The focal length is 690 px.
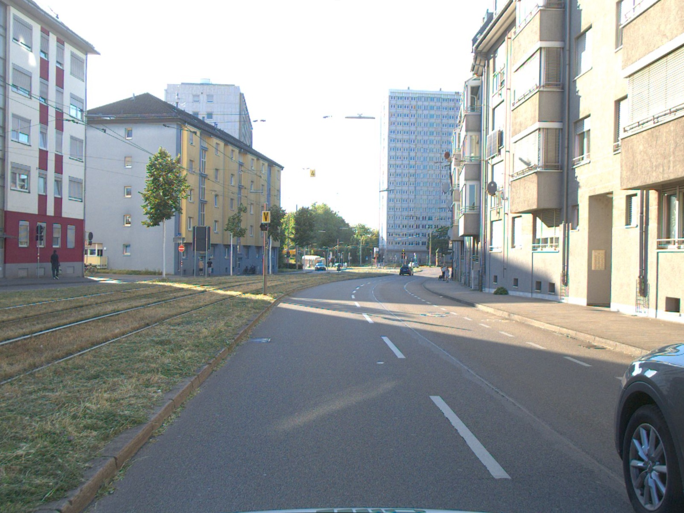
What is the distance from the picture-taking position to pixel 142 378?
7.68 m

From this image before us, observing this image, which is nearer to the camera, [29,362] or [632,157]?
[29,362]

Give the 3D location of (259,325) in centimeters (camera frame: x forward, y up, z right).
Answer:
(1551, -147, -185)

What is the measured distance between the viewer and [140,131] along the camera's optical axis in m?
68.8

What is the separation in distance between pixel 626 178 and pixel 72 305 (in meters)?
15.1

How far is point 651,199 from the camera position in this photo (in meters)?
18.0

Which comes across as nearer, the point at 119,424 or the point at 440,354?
the point at 119,424

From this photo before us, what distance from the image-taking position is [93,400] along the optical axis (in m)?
6.48

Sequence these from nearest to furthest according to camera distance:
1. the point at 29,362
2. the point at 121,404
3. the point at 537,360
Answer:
the point at 121,404 → the point at 29,362 → the point at 537,360

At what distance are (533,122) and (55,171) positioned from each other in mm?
33079

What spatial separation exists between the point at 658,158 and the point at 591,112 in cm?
658

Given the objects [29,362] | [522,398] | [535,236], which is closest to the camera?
[522,398]

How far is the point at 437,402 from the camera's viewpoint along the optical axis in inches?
292

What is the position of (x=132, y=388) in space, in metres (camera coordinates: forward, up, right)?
(7.15, -1.31, -2.18)

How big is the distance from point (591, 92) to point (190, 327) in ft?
50.1

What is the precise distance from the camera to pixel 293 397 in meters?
7.62

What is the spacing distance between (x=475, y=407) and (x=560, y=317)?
11.4 m

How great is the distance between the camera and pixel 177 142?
68637 mm

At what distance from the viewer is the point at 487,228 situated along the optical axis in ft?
117

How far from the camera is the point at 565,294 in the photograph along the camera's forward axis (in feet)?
79.0

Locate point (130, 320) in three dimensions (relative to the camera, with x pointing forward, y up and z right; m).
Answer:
(15.00, -1.32, -4.62)

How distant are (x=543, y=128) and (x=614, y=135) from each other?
4.54m
